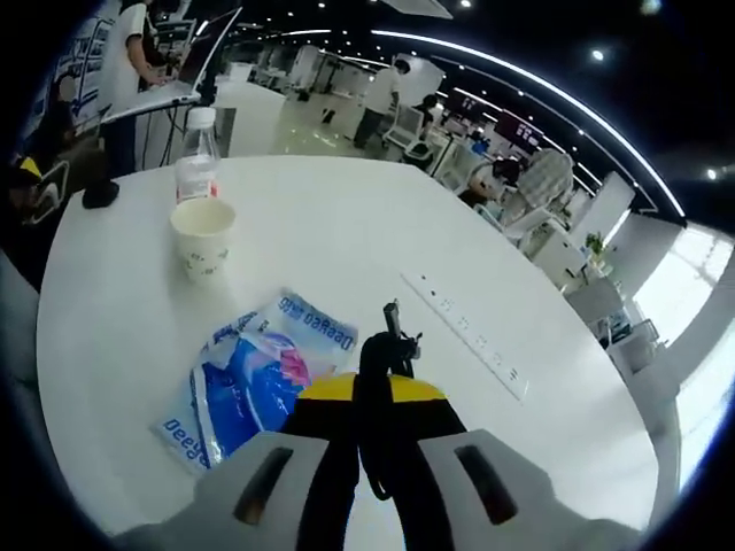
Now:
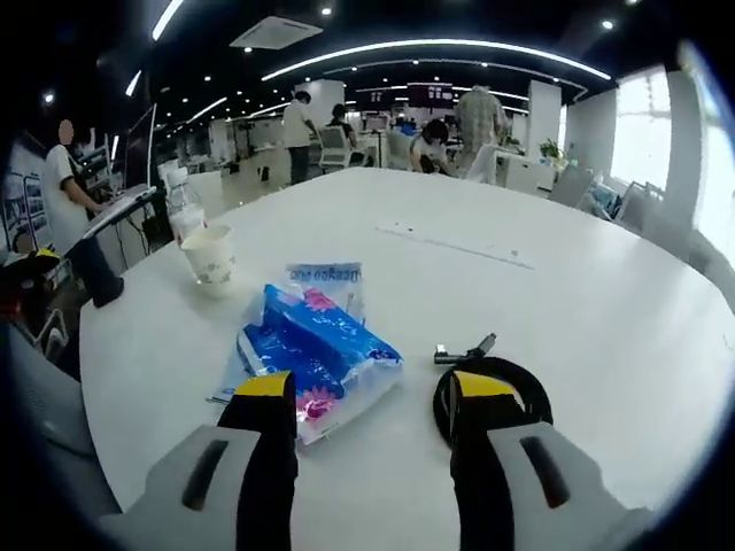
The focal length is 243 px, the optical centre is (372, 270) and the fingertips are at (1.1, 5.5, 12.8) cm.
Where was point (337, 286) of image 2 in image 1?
[323, 344]
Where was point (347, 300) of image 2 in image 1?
[326, 374]
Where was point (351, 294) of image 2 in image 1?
[334, 366]
